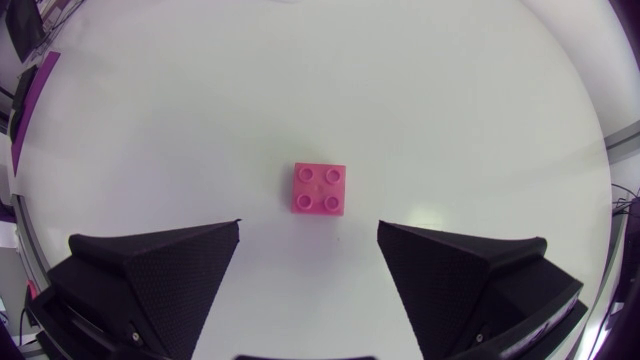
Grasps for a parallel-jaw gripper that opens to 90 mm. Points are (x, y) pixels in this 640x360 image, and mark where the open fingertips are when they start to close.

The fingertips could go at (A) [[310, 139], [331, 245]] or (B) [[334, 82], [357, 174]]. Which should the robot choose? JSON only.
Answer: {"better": "A", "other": "slips"}

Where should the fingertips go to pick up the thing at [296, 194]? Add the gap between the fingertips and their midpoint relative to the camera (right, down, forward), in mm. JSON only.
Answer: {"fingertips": [[278, 189], [357, 192]], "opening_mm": 53, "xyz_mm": [5, 15, 152]}

